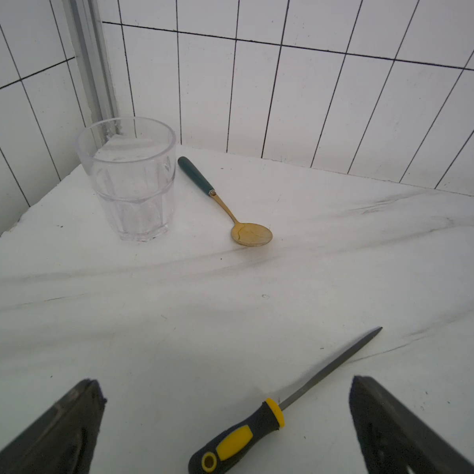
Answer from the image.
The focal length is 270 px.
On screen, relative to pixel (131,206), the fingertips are lower.
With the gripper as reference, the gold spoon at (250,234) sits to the right.
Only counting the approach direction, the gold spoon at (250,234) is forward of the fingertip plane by 181 millimeters.
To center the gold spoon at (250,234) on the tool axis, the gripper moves 36 millimeters to the right and 32 millimeters down.
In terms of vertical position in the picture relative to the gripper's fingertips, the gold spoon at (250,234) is further up.
